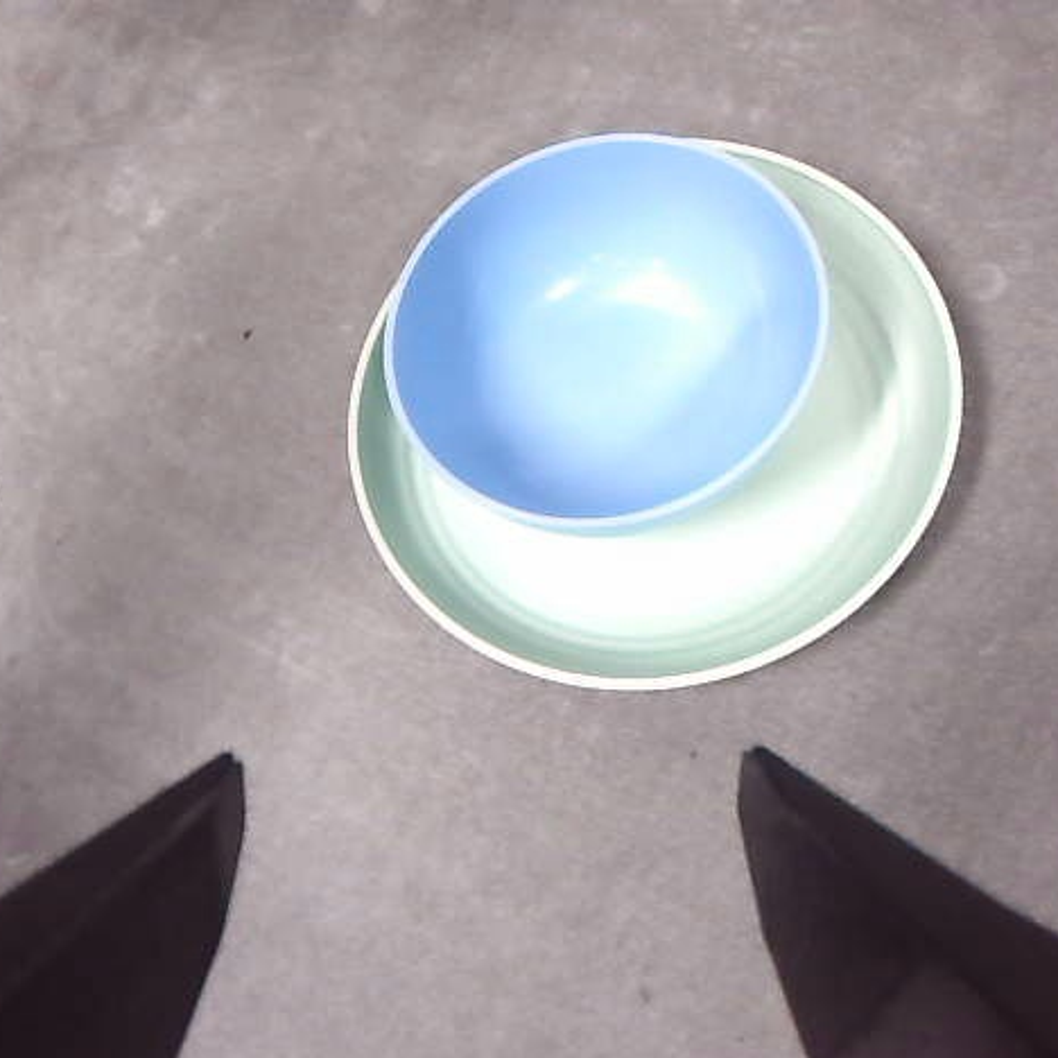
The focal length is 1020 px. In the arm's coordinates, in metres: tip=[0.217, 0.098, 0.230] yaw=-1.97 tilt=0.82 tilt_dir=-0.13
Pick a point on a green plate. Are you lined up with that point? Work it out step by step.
Green plate: pixel (690, 600)
Where the gripper would land, going straight down: (677, 909)
Offset right in the picture ≈ 0.011 m
Offset up in the picture ≈ 0.094 m
Picture right, in the arm's axes = (cos(yaw), sin(yaw)) = (cos(-1.97), sin(-1.97)) = (-0.389, -0.921)
Picture up, in the arm's axes = (-sin(yaw), cos(yaw)) = (0.921, -0.389)
Move = offset right × picture right + offset up × picture up = 0.011 × (-0.389, -0.921) + 0.094 × (0.921, -0.389) = (0.082, -0.047) m
New position = tip + move = (0.217, 0.098) + (0.082, -0.047) = (0.299, 0.051) m
Distance to move = √(0.082² + (-0.047)²) = 0.095 m
Lined up (within 0.02 m)? 0.095 ≥ 0.02, so no
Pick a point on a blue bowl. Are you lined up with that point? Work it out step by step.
Blue bowl: pixel (611, 315)
Where the gripper would land, going straight down: (677, 909)
Offset right in the picture ≈ -0.009 m
Offset up in the picture ≈ 0.207 m
Picture right, in the arm's axes = (cos(yaw), sin(yaw)) = (cos(-1.97), sin(-1.97)) = (-0.389, -0.921)
Picture up, in the arm's axes = (-sin(yaw), cos(yaw)) = (0.921, -0.389)
Move = offset right × picture right + offset up × picture up = -0.009 × (-0.389, -0.921) + 0.207 × (0.921, -0.389) = (0.194, -0.072) m
New position = tip + move = (0.217, 0.098) + (0.194, -0.072) = (0.411, 0.026) m
Distance to move = √(0.194² + (-0.072)²) = 0.207 m
Lined up (within 0.02 m)? 0.207 ≥ 0.02, so no
